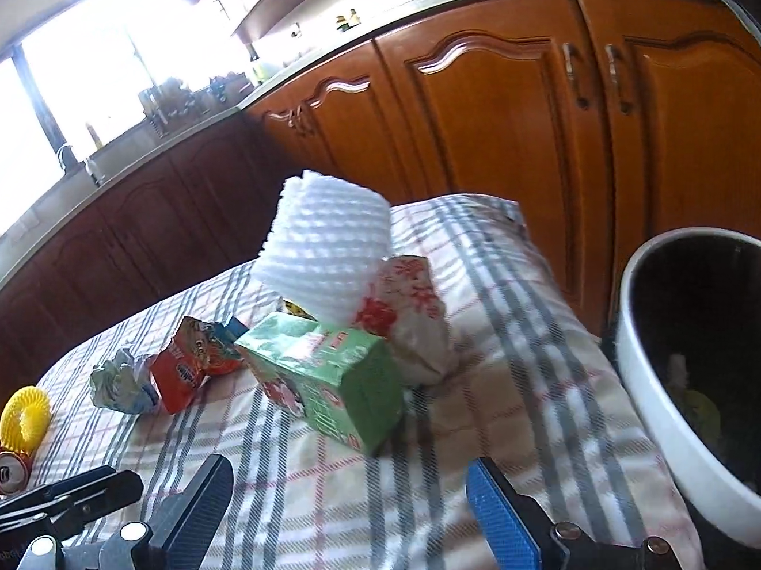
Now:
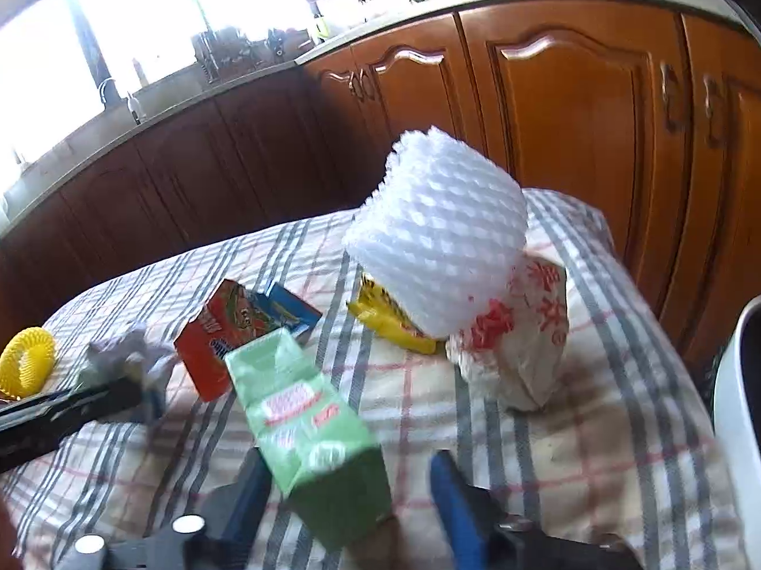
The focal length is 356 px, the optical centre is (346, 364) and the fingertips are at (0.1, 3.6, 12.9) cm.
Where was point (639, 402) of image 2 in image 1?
[520, 355]
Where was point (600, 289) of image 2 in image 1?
[486, 269]
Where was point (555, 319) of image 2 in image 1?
[426, 299]
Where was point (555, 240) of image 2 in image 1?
[453, 236]
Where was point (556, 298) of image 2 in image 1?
[423, 283]
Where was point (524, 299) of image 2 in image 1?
[398, 292]
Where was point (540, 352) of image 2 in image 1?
[424, 330]
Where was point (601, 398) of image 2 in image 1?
[486, 359]
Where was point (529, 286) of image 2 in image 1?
[400, 281]
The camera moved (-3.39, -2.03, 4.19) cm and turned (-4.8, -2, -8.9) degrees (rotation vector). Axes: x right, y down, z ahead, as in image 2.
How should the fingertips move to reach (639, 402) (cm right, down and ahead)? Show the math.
Same point in image 1: (520, 355)
Lens distortion: too large to triangulate
Depth ≈ 11.3 cm
Right of the camera ≈ 12.5 cm
Down from the camera ≈ 1.7 cm
From the fingertips = (right, down, depth) - fingertips = (12.5, 1.7, 11.3) - (0.1, 3.6, 12.9) = (12.4, -1.9, -1.6) cm
Between the fingers? no
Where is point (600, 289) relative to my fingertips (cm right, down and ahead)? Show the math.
Same point in image 1: (486, 269)
Lens distortion: too large to triangulate
Depth ≈ 15.4 cm
Right of the camera ≈ 13.7 cm
Down from the camera ≈ -4.0 cm
From the fingertips = (right, down, depth) - fingertips = (13.7, -4.0, 15.4) - (0.1, 3.6, 12.9) = (13.6, -7.6, 2.5) cm
Between the fingers? no
